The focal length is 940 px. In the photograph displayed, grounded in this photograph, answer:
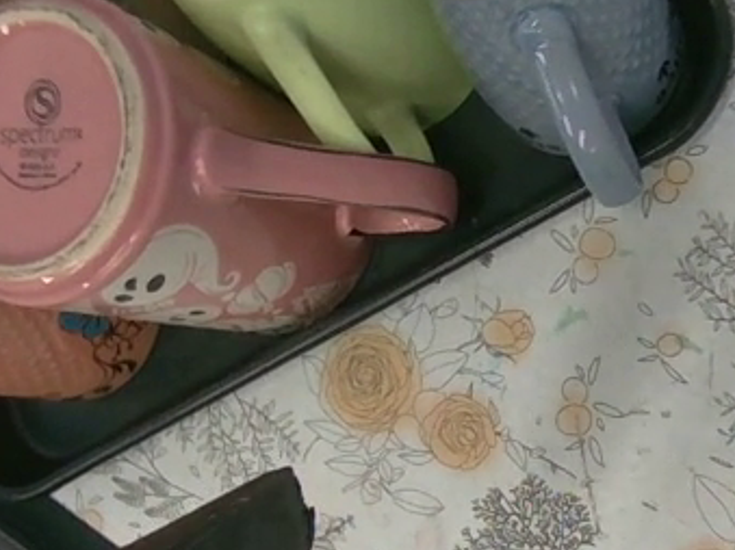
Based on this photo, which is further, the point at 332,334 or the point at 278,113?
the point at 332,334

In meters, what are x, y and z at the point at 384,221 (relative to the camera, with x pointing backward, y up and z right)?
(-0.327, 0.017, 0.007)

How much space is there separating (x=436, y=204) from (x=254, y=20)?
0.074 metres

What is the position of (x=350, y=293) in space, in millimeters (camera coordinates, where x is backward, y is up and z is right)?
(-357, -7, -5)

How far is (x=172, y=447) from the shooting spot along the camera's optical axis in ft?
1.288

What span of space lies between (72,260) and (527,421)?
5.96 inches

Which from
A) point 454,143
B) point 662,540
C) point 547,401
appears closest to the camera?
point 662,540

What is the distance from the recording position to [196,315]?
12.30 inches

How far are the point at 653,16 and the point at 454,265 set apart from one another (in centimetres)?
10.1

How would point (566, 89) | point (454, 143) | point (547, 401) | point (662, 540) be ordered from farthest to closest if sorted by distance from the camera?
point (454, 143) → point (547, 401) → point (662, 540) → point (566, 89)

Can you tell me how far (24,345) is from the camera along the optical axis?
0.352 meters

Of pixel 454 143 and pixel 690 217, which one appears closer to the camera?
pixel 690 217

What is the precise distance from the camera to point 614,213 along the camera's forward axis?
0.315 m

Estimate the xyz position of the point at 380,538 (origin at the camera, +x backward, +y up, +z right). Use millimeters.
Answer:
(-344, -97, 5)

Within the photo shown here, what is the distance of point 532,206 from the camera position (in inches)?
12.09

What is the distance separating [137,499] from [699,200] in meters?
0.251

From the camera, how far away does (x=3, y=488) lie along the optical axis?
39.9cm

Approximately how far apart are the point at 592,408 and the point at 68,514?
23.3 cm

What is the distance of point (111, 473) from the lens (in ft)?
1.327

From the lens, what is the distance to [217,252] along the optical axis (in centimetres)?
28.7

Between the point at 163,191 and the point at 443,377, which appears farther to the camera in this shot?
the point at 443,377

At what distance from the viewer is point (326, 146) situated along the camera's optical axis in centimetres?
29.2

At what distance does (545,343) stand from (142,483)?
17.9 centimetres
